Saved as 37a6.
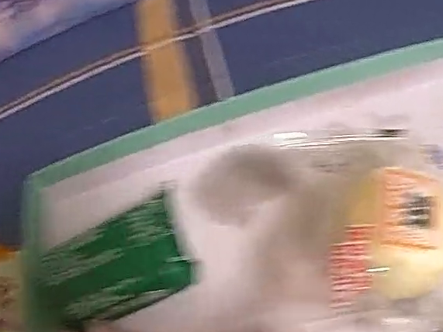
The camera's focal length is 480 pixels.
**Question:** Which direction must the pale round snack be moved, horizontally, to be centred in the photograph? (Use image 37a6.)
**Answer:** Left.

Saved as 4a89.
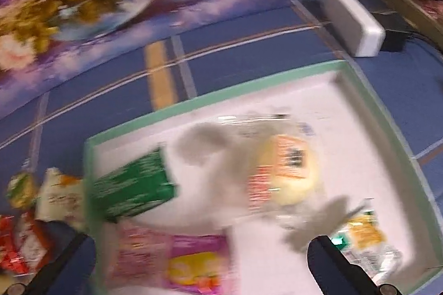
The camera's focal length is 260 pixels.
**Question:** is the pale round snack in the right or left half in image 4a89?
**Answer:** Right.

